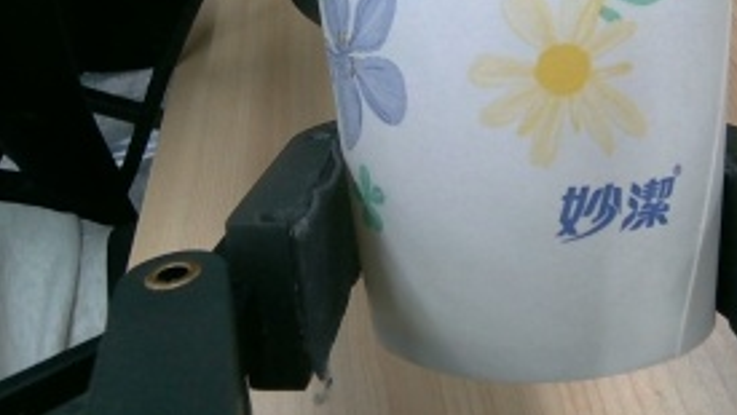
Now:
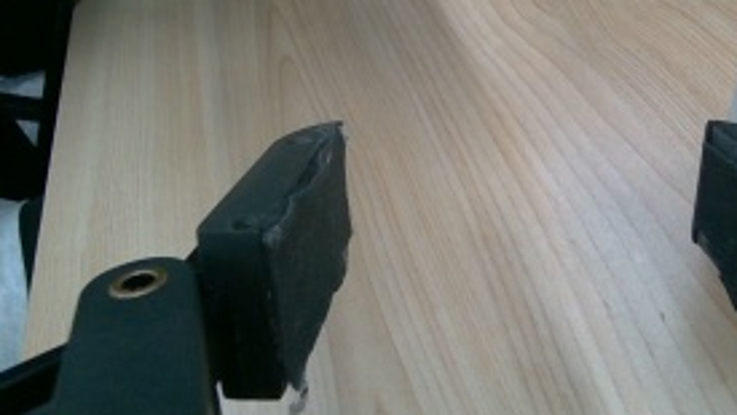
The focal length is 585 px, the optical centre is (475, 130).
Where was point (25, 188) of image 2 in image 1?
[112, 215]
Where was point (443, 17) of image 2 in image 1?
hidden
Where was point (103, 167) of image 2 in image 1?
[192, 218]
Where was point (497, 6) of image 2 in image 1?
hidden
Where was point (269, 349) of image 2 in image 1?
on the gripper
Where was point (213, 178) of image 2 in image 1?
hidden
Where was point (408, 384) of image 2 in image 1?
out of view
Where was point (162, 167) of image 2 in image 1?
hidden
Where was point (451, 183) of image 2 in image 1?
hidden
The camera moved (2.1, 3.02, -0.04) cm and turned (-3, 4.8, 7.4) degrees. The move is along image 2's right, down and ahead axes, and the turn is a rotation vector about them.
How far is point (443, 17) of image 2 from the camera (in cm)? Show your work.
In image 1: hidden, so can't triangulate
Depth ≈ 29.8 cm
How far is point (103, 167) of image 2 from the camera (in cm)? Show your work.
In image 1: (192, 218)
Lens distortion: small
Corrected for the turn = (192, 218) rotated by (3, -4.8, -7.4) degrees = (144, 230)
Shift in y = 230 − 167 = 63 px
Pixels from centre = 230 − 130 = 100 px
Depth = (focal length × move down − pixels from centre × move ahead) / shift = (585 × 3.02 − 100 × (-0.04)) / 63 = (1766.7 − (-4)) / 63 = 1770.7 / 63 = 28.1 cm
